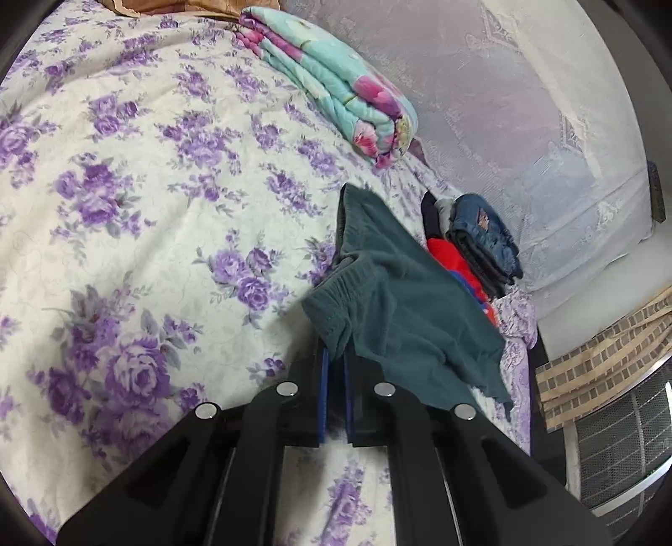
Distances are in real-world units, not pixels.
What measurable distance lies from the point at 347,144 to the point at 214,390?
1.310ft

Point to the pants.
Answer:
(395, 303)

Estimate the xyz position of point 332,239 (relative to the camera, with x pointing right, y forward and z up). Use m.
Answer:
(-0.001, 0.219, 0.031)

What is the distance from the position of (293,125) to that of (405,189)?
0.36 meters

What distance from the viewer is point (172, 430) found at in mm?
54

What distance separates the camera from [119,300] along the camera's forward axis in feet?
0.26

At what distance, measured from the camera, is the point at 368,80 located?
349mm

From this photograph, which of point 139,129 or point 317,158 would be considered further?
point 317,158

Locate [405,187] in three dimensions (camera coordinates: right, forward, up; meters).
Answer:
(0.169, 0.566, 0.208)

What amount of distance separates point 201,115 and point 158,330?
0.17 metres

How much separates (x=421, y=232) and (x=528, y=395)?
2.700ft

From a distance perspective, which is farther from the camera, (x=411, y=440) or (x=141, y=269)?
(x=141, y=269)

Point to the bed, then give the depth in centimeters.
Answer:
(147, 219), 10.2 centimeters

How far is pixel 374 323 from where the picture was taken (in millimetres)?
169

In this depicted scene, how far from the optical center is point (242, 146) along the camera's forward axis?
0.19 meters

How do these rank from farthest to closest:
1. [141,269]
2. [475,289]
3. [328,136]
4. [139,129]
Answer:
[475,289] > [328,136] > [139,129] > [141,269]

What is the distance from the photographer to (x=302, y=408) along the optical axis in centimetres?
7.3

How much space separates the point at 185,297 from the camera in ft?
0.34

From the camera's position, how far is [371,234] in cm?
22.9
